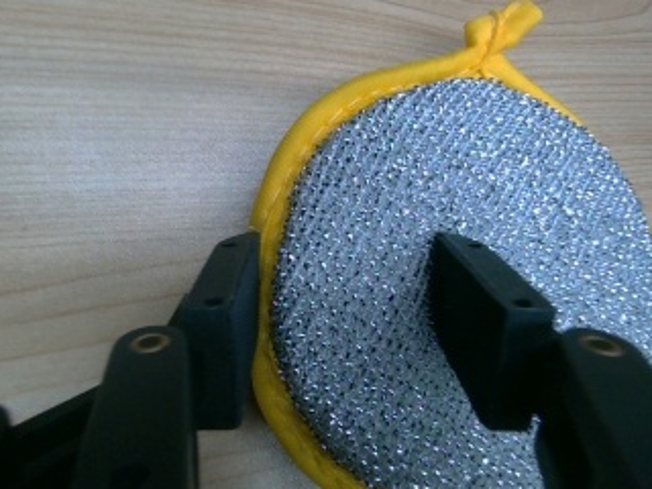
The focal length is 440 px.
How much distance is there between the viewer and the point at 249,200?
0.121 m

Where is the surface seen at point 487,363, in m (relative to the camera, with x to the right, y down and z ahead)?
(0.026, 0.019, 0.073)

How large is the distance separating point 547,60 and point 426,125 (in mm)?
88

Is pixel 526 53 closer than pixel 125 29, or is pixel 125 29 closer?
pixel 125 29

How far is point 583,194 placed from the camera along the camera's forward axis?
0.391 feet

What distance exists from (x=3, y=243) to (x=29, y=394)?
0.118 ft

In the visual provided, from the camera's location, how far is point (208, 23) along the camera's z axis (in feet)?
0.422

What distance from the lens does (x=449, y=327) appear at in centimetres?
8.6

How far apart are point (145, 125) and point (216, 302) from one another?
2.74 inches

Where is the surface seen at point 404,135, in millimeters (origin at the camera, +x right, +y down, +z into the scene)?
(19, -27, 110)

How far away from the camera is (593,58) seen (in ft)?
0.574

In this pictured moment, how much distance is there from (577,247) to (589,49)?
103 mm

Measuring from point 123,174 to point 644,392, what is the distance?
114 millimetres

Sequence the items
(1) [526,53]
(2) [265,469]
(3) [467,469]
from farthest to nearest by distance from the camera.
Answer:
(1) [526,53] > (2) [265,469] > (3) [467,469]

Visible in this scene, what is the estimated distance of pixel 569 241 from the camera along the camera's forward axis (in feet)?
0.382

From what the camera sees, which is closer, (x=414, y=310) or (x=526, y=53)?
(x=414, y=310)

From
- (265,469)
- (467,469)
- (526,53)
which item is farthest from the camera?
(526,53)

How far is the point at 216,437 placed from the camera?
108 millimetres

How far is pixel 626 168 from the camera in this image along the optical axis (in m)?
0.169

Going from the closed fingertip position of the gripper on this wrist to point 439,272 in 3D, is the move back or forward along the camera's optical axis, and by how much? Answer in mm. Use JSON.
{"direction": "back", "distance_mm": 24}

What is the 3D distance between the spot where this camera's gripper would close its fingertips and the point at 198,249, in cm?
3.8

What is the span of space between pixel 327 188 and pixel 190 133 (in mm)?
46

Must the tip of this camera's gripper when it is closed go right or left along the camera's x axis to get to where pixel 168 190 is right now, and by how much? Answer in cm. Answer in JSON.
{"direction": "left", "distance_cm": 4.6}

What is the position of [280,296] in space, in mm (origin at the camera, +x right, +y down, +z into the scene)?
(-9, 11, 89)

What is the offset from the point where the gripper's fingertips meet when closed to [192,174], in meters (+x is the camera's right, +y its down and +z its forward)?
(-0.040, -0.027, 0.004)

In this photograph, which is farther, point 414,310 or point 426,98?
point 426,98

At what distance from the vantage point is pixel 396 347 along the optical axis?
0.305 feet
